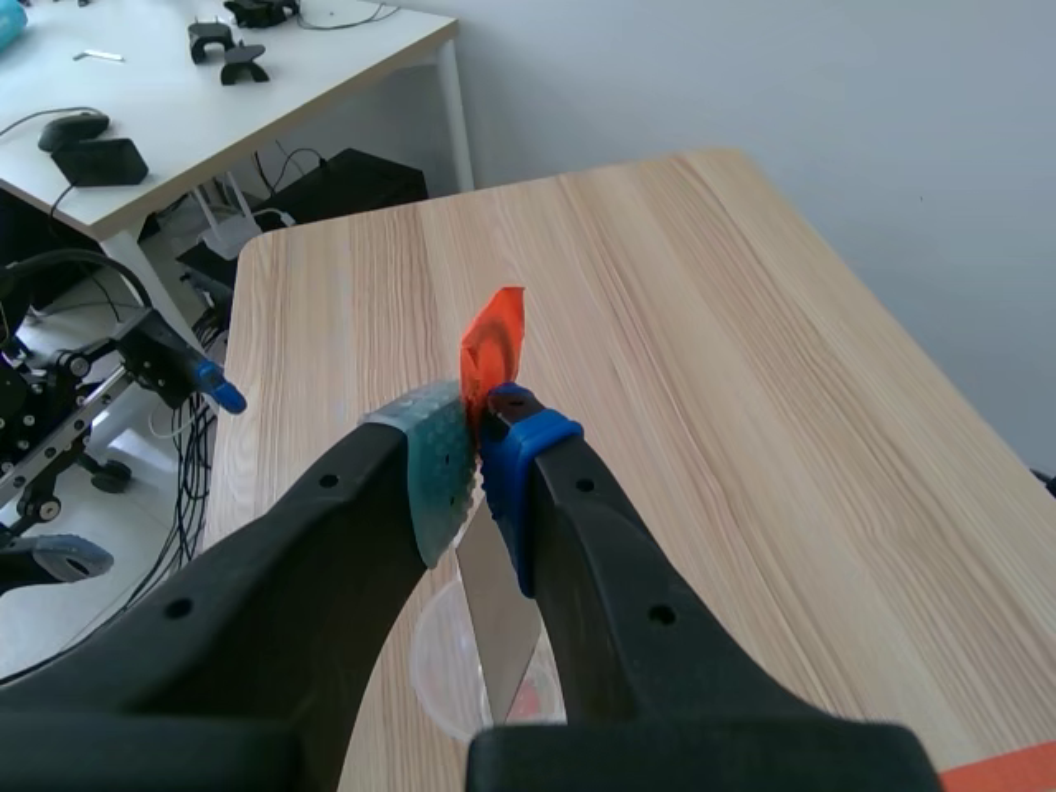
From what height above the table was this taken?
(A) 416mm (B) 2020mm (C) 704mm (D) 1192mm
A
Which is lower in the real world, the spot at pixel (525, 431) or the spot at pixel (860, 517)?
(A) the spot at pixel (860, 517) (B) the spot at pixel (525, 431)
A
